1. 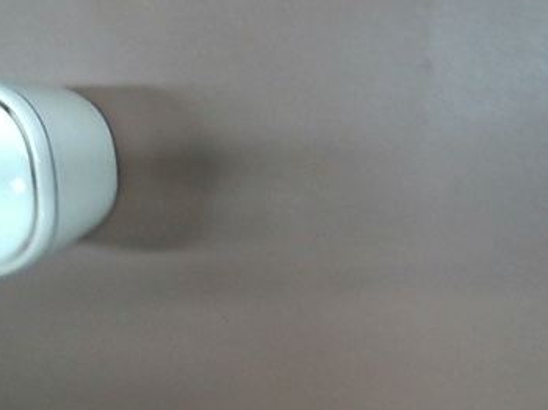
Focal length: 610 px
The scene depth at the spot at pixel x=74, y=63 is fifty-one centimetres.
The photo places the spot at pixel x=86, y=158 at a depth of forty-five centimetres.
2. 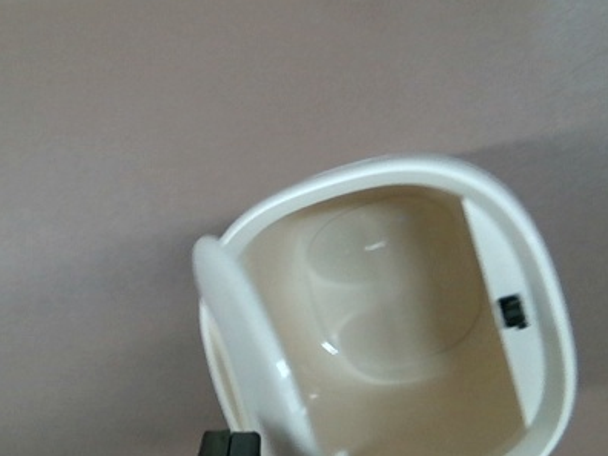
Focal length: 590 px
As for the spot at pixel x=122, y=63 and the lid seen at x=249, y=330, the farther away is the spot at pixel x=122, y=63.
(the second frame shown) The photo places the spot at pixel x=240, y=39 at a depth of thirty-five centimetres.
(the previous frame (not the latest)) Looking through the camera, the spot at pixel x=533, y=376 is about fifty centimetres away.
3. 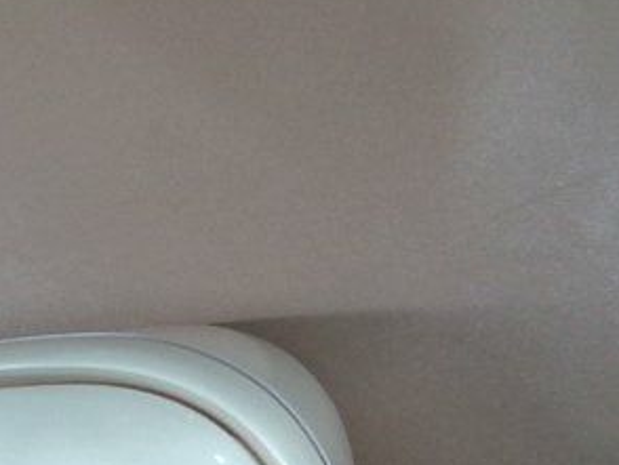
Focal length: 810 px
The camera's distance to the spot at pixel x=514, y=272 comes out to twenty-nine centimetres.
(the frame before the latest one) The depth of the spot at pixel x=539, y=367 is twenty-one centimetres.
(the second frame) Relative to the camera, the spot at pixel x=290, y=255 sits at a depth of thirty-three centimetres.
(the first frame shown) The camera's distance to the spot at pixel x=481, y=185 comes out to forty-eight centimetres.
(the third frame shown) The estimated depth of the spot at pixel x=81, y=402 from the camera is fifteen centimetres.
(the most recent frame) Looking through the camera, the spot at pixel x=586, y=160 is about twenty-nine centimetres away.
